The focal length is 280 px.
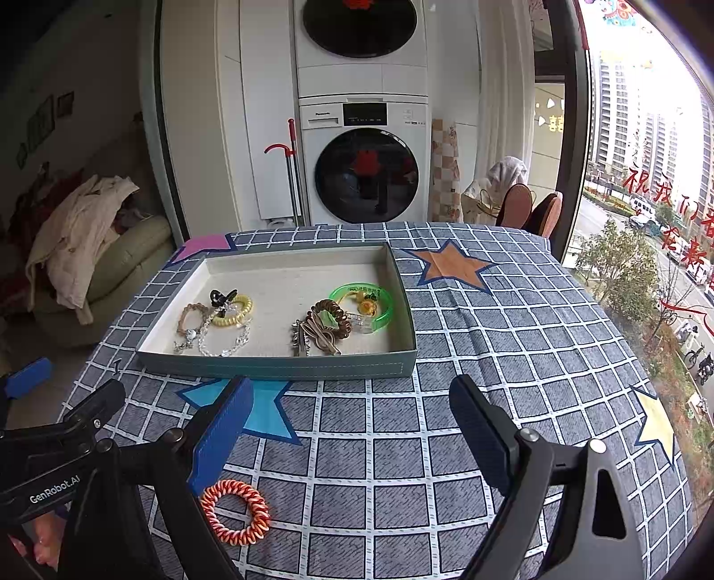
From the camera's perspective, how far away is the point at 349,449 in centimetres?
19.2

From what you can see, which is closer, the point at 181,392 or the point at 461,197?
the point at 181,392

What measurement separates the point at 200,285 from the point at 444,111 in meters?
1.399

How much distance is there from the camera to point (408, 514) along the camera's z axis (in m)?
0.146

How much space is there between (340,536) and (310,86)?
4.564 ft

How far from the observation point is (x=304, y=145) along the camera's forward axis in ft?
3.646

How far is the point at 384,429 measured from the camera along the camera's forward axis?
203 mm

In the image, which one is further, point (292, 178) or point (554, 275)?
point (292, 178)

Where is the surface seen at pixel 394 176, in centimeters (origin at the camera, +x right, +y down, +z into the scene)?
(21.6, -61.6, 120.3)

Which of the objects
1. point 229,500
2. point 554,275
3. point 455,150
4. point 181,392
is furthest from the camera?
point 455,150

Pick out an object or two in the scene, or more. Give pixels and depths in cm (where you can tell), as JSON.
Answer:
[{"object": "beige braided bracelet", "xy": [191, 316]}, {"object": "yellow coil tie", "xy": [234, 309]}, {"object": "green translucent bangle", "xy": [361, 304]}, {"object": "shallow grey-green rectangular tray", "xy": [276, 368], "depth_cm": 23.3}, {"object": "brown coil tie", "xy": [333, 318]}, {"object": "orange-and-white spiral coil hair tie", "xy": [235, 511]}]

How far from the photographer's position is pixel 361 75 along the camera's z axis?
89.7cm

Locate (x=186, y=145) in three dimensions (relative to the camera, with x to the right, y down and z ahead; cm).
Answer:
(-64.8, -63.5, 81.5)

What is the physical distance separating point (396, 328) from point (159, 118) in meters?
1.221

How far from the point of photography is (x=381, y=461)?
183 millimetres

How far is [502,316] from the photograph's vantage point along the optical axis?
11.85 inches

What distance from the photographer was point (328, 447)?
0.194 metres
